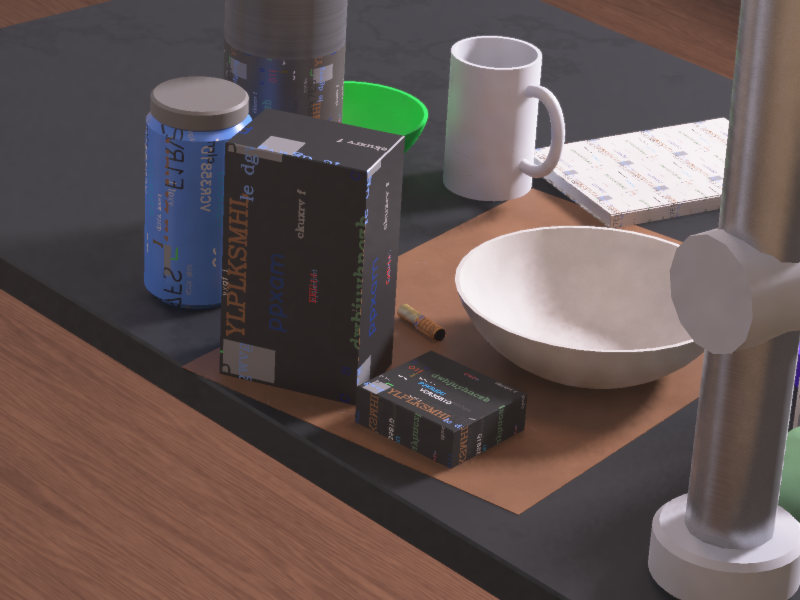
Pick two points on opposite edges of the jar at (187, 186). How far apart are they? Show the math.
Physical size ≈ 16.1 cm
Edge pixels: (168, 303), (205, 77)
Apparent size = √((205 − 168)² + (303 − 77)²) = 229 px
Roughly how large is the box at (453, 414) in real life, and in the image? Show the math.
Physical size ≈ 9.5 cm
Edge pixels: (373, 378), (505, 438)
Apparent size = √((505 − 373)² + (438 − 378)²) = 145 px
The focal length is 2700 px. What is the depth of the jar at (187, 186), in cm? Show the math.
Depth = focal length × physical size / apparent size = 2700 × 16.1 / 229 = 189.8 cm
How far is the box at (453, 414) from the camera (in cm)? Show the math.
Depth = focal length × physical size / apparent size = 2700 × 9.5 / 145 = 176.9 cm
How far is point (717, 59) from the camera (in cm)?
480.8
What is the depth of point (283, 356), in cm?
179.8
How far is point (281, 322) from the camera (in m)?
1.787
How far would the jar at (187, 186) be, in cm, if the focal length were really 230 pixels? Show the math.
Depth = focal length × physical size / apparent size = 230 × 16.1 / 229 = 16.2 cm
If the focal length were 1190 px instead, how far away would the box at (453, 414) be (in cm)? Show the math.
Depth = focal length × physical size / apparent size = 1190 × 9.5 / 145 = 78.0 cm
